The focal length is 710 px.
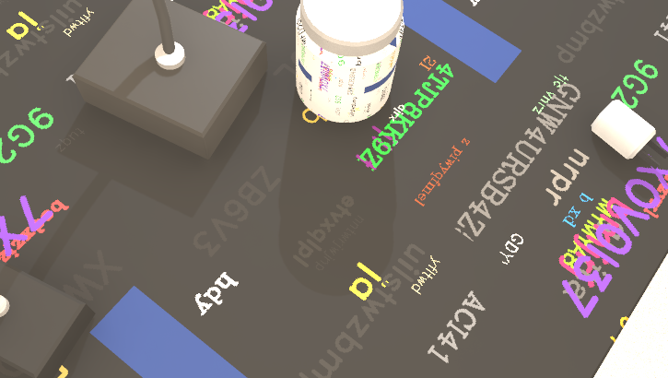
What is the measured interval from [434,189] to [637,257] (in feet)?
0.494

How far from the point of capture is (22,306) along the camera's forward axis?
435 millimetres

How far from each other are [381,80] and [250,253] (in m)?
0.149

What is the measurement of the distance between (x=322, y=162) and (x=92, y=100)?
173mm

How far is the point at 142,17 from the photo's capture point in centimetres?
52.0

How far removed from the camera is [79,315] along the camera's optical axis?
0.439m

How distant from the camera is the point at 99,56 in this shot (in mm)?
503

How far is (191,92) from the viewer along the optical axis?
49.5 centimetres

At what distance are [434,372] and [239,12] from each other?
0.316 m

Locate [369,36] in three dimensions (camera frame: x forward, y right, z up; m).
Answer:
(0.447, 0.023, 0.096)

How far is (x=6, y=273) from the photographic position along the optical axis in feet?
1.454

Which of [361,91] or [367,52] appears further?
[361,91]

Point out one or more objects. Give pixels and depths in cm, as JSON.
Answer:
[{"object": "jar", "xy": [347, 46], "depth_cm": 44.6}, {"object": "plug", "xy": [626, 133], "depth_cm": 51.2}]

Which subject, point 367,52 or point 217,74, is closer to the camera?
point 367,52

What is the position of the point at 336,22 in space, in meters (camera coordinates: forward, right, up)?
(0.450, 0.002, 0.105)

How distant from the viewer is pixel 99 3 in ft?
1.861

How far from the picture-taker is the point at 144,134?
520mm
